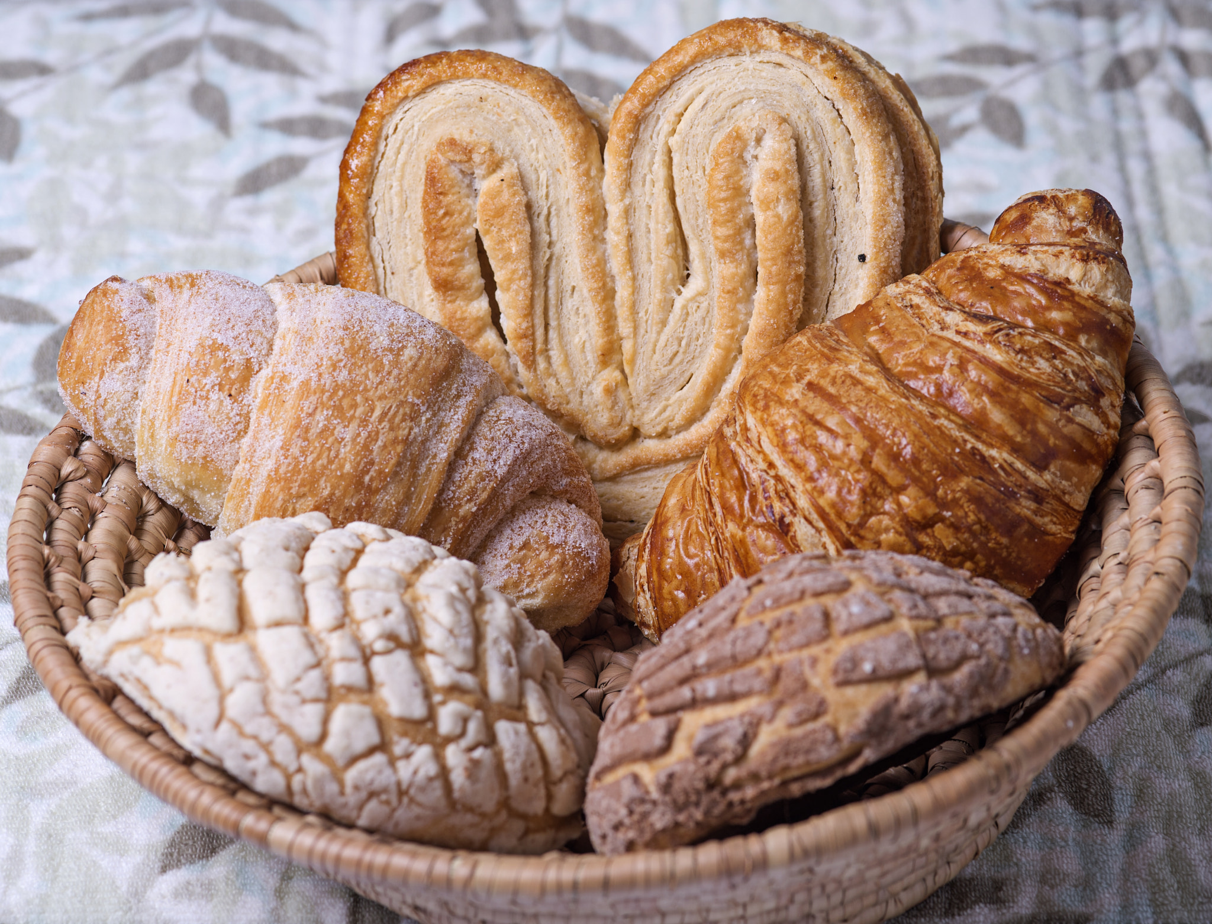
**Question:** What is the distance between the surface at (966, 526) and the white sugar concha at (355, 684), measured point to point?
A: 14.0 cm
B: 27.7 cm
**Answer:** A: 14.0 cm

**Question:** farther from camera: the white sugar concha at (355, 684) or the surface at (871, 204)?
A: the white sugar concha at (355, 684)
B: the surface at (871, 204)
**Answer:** B: the surface at (871, 204)

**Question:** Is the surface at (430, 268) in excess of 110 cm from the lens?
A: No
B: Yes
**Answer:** A: No

